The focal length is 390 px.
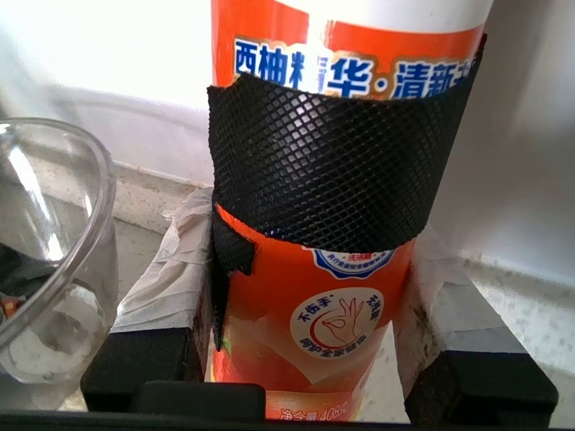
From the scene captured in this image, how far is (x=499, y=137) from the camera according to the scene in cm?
14.3

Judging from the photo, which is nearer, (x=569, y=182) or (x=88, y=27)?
(x=569, y=182)

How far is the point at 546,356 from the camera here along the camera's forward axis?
0.180 m

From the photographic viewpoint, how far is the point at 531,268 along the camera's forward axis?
17.0 centimetres

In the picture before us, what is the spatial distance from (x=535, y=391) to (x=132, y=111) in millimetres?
218

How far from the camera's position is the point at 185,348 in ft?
0.258

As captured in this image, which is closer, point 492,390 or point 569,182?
point 492,390

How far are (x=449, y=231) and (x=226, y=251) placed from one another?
0.116 metres

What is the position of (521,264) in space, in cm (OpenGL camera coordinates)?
(10.0, -2.1, -17.1)

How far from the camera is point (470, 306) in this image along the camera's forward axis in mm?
95

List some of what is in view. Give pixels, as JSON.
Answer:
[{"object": "orange detergent bottle", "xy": [320, 299]}]

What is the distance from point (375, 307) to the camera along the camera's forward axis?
0.100 metres

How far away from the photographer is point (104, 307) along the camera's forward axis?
0.601 feet

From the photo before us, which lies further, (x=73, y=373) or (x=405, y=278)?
(x=73, y=373)

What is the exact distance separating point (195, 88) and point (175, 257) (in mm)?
114

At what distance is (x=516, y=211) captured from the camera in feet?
0.518

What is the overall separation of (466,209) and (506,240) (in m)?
0.021

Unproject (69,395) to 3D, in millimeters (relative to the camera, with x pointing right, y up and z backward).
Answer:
(-100, -83, -169)
